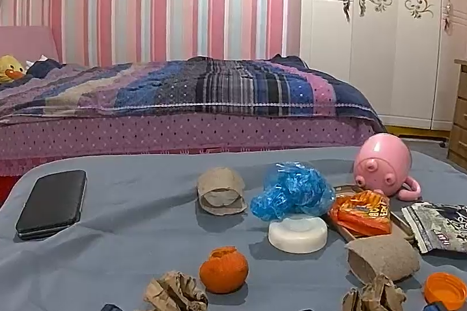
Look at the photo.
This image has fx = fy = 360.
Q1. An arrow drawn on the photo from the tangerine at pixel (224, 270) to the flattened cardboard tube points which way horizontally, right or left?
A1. right

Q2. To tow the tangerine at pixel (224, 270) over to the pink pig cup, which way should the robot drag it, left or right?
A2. right

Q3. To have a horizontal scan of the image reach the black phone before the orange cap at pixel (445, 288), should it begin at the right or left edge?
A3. left

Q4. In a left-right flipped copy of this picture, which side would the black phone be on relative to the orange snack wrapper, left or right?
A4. right

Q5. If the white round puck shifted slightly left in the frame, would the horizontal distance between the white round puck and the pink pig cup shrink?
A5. no

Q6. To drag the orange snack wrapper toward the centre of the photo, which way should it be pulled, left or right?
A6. left

